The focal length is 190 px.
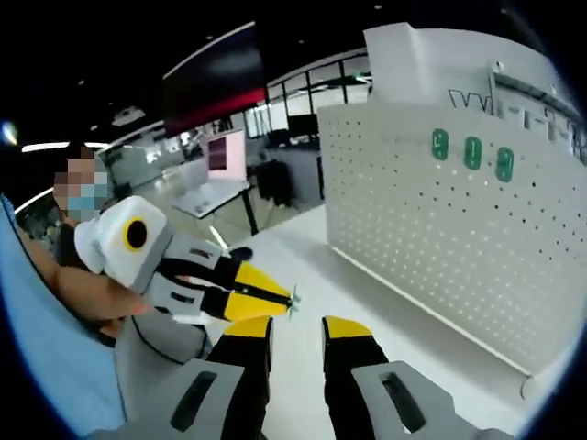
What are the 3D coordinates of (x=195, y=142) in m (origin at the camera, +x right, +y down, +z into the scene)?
(-2.307, -1.933, 3.698)

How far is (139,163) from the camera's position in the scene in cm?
350.7

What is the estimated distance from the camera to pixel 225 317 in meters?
0.130

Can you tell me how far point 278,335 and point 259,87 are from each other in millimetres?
688

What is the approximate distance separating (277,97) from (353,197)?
5.072 metres

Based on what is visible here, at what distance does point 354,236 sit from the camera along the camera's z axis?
0.445 meters

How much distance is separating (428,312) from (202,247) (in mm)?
422

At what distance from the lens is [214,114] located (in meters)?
0.593

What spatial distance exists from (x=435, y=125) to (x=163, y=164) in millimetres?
5200

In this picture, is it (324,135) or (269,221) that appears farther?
(269,221)

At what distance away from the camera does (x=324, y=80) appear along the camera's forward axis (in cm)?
316.3

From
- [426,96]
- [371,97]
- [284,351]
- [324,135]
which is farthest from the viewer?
[371,97]

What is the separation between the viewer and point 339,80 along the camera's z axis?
2.944 m

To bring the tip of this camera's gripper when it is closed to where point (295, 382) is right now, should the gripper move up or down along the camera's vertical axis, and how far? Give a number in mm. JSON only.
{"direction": "down", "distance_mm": 203}

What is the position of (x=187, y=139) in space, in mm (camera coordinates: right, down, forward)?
(-2517, -2014, 3631)

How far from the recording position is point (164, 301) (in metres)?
0.128

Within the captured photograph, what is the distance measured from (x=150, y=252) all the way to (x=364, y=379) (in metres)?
0.174

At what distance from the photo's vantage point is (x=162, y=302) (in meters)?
0.127

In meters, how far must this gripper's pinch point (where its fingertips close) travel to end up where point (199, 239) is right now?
0.121

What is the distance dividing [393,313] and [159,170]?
5.261 meters

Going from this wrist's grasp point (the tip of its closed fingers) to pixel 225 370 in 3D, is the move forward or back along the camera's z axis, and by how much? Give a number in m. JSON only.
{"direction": "back", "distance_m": 0.076}

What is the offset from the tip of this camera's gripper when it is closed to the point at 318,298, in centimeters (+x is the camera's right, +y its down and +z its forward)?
(3.6, 10.1, 27.7)

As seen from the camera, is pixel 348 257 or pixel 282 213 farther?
pixel 282 213

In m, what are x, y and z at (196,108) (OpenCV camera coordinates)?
(-0.402, -0.476, 0.596)

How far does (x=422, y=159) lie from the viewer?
0.236 meters

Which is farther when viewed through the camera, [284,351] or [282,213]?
[282,213]

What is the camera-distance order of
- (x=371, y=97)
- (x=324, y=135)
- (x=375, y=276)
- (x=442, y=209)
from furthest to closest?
(x=371, y=97)
(x=375, y=276)
(x=324, y=135)
(x=442, y=209)
